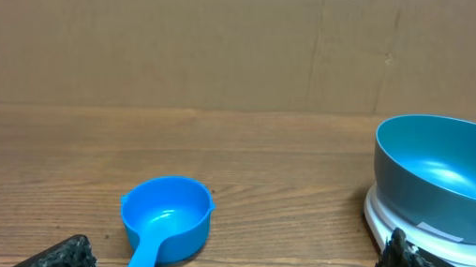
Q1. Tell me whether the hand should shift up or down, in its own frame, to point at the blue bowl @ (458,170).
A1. down

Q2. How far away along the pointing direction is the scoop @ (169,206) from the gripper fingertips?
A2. about 20.3 cm

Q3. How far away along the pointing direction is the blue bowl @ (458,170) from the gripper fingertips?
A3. about 24.4 cm

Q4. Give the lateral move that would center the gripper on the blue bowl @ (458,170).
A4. right 26.0 cm

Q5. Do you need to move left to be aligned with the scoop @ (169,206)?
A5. yes

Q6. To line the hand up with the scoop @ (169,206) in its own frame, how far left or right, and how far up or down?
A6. left 8.3 cm and down 13.8 cm

